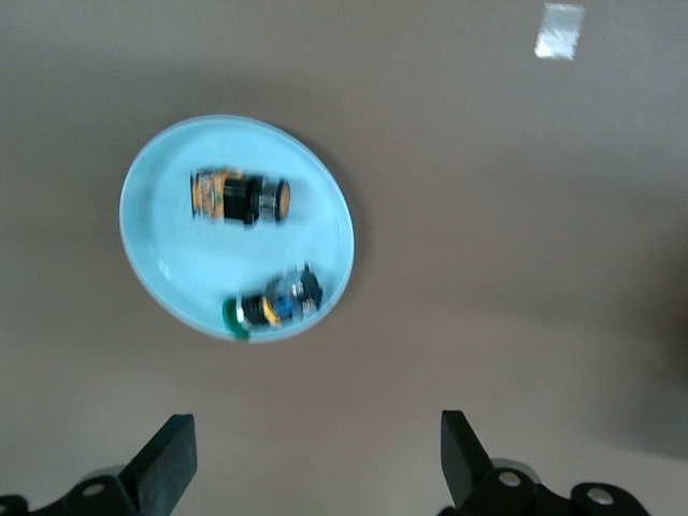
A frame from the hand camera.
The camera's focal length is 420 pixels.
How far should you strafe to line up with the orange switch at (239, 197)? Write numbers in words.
Left by seven centimetres

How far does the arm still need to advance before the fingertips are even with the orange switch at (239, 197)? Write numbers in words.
Fourteen centimetres

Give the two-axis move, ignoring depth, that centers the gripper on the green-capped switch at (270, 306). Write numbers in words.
Left by five centimetres / up by one centimetre

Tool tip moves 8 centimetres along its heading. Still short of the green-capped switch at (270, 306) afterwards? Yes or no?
Yes

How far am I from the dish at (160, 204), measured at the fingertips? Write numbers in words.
Twenty-five centimetres

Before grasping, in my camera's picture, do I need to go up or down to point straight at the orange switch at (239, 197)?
Up

